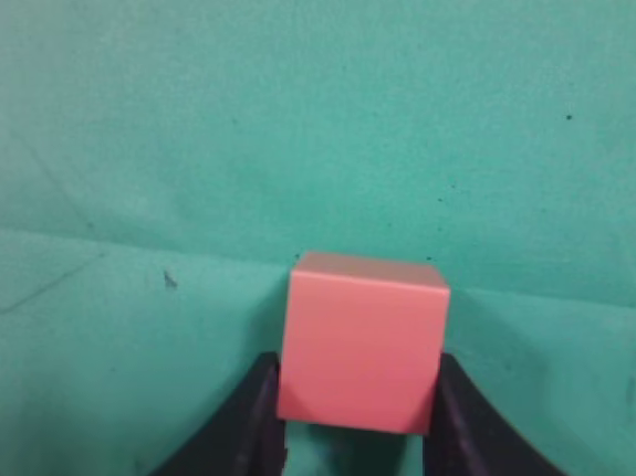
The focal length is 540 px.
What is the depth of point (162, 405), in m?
0.144
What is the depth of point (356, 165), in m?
0.141
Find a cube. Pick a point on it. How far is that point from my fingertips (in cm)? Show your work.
Where the fingertips would meet: at (351, 358), depth ≈ 12.1 cm
Cube: at (365, 325), depth ≈ 11.6 cm
Forward = object depth − fingertip depth = 11.6 − 12.1 = -0.5 cm
Right of the fingertips ≈ 0.3 cm
Down from the fingertips ≈ -0.8 cm
Straight-line distance = √(forward² + right² + down²) = √((-0.5)² + 0.3² + (-0.8)²) = 1.0 cm
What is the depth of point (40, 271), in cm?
14.0
